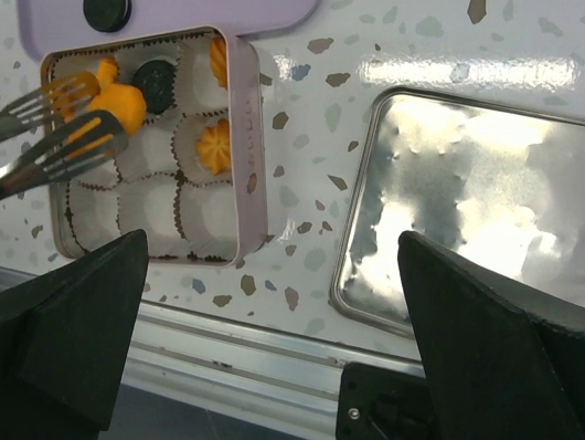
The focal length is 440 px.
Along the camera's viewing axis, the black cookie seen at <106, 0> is 15 inches out.
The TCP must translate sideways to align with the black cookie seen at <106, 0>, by 6 inches left.
